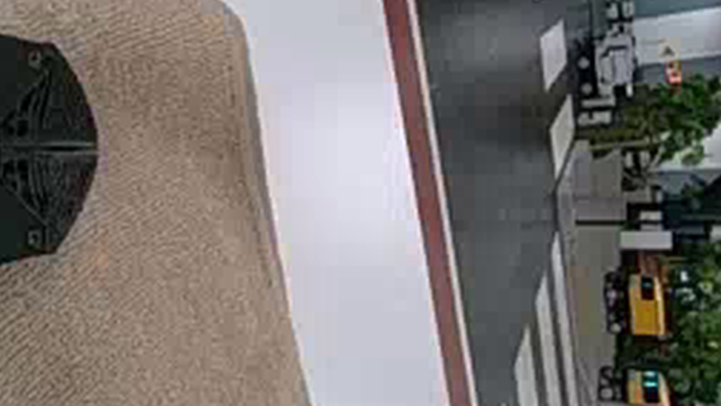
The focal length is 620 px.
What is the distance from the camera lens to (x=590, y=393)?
7.647 metres

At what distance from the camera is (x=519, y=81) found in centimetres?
522.8

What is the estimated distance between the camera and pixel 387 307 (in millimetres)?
451

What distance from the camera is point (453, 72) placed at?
3.575 m

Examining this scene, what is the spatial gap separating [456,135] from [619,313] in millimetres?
7168

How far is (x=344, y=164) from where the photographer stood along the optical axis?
397 mm

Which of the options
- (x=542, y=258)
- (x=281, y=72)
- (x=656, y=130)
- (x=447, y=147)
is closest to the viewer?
(x=281, y=72)

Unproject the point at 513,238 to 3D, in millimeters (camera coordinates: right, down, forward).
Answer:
(1119, 256, 4751)

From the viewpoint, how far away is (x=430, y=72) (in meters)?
3.225

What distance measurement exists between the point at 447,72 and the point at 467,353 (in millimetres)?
1559

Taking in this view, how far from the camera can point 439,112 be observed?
10.924 feet

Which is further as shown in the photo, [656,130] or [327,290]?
[656,130]

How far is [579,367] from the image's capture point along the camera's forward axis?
7.112 m

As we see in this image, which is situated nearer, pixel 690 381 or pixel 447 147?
pixel 447 147

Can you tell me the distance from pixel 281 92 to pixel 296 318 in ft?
0.407

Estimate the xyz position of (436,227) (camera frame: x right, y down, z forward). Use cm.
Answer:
(37.1, 11.7, 317.7)

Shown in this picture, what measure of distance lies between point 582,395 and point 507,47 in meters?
4.176

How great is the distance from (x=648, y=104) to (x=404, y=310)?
9.292 metres

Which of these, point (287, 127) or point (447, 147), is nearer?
point (287, 127)

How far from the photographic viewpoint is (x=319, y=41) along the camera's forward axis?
36.6 centimetres

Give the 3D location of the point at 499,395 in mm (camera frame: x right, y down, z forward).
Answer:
(866, 1218, 4142)

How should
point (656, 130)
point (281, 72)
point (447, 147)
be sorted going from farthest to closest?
1. point (656, 130)
2. point (447, 147)
3. point (281, 72)

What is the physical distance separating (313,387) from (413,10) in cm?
286.5
